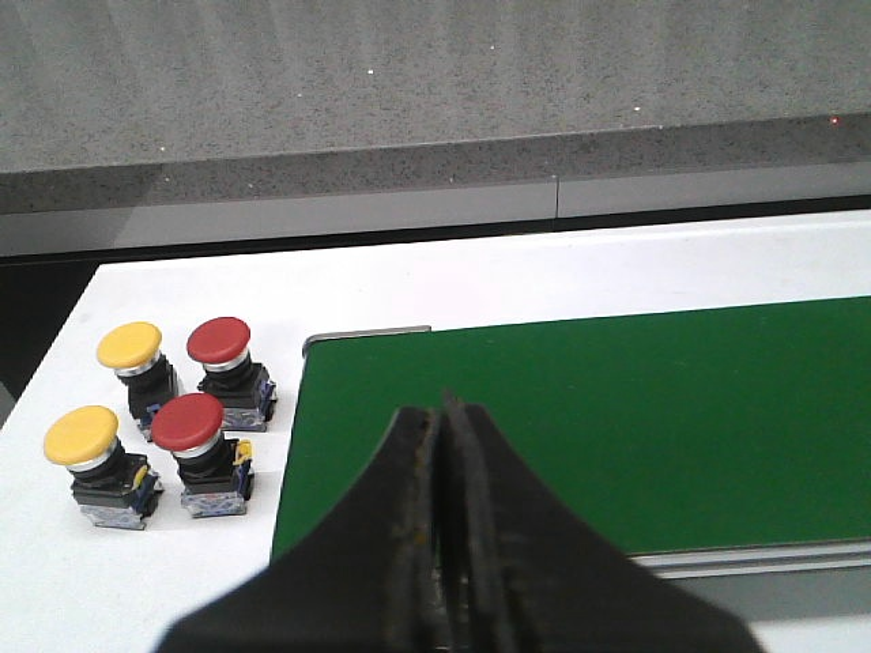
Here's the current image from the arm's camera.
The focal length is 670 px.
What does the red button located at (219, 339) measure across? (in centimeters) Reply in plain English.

The span of the red button located at (219, 339) from edge to edge is 3.7 cm.

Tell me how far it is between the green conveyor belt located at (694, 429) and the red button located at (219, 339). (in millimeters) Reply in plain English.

distance from the green conveyor belt located at (694, 429) to the red button located at (219, 339) is roughly 273 mm

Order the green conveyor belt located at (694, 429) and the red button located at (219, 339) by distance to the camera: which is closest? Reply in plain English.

The nearer to the camera, of the green conveyor belt located at (694, 429) and the red button located at (219, 339), is the green conveyor belt.

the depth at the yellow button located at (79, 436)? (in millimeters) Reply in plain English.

From where the picture was taken, the yellow button located at (79, 436) is about 356 mm away.

